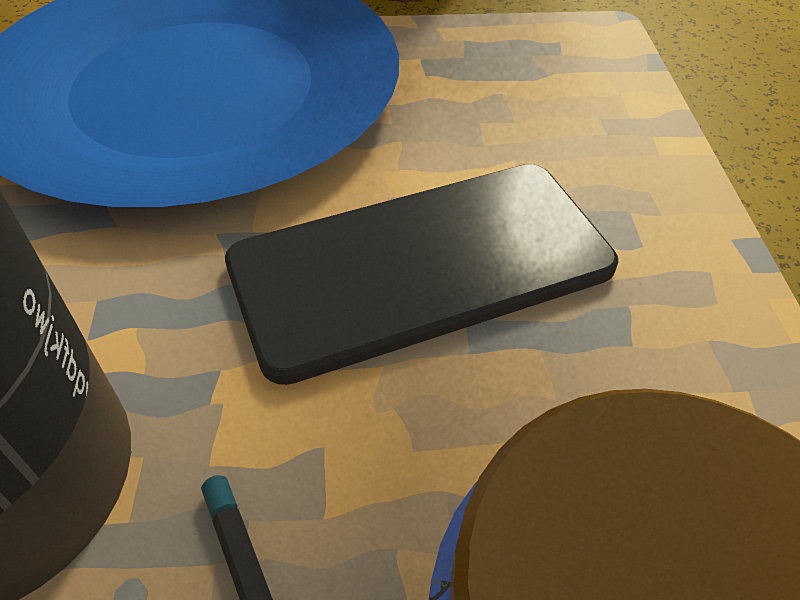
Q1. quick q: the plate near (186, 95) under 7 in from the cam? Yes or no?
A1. No.

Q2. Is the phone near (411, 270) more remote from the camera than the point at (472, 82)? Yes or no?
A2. No.

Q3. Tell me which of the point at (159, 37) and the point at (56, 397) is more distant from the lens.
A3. point at (159, 37)

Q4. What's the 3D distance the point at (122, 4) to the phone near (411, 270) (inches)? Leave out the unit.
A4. 9.8

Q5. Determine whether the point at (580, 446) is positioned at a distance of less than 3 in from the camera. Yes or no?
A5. No.

